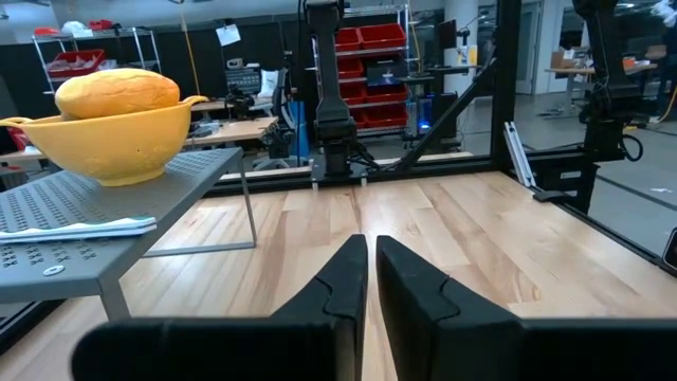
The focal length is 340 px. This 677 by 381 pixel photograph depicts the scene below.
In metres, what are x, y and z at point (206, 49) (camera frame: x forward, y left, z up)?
(4.694, 1.854, 1.993)

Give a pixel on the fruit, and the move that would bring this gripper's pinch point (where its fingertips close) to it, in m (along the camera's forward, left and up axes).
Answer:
(116, 92), offset (0.216, 0.225, 0.116)

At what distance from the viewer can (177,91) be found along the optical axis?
0.380 metres

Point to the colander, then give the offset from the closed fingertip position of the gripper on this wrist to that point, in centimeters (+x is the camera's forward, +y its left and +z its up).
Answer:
[111,143], offset (19.5, 21.6, 6.4)

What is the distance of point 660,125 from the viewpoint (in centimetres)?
426.6

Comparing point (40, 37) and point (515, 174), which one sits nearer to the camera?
point (515, 174)

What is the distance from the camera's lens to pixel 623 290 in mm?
361

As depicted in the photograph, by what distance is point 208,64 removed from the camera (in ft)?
15.546

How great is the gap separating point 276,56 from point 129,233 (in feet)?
16.140

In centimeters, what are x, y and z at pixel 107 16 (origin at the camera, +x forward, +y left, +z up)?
(446.8, 308.5, 233.9)

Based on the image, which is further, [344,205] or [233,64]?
[233,64]

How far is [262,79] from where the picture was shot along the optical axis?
4.694m

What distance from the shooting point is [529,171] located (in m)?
0.680

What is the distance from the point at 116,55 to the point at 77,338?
17.861 ft

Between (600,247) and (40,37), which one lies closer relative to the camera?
(600,247)

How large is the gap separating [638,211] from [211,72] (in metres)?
4.907

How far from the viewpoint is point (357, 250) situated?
0.092 m

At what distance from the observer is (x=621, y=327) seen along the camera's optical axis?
1.34 inches

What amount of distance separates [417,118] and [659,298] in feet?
14.021
